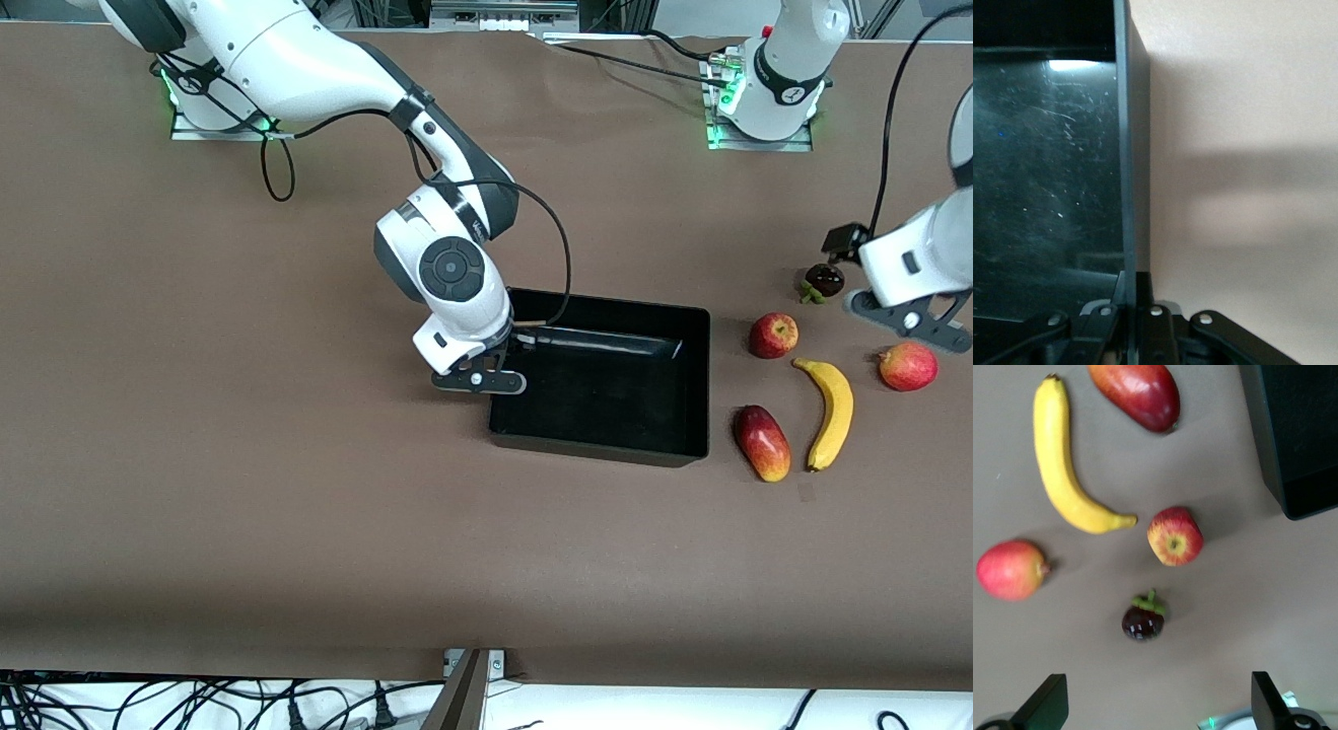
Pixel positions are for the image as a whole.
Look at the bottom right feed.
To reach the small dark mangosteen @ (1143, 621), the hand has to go left.
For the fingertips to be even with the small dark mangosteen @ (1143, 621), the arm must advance 27.6 centimetres.
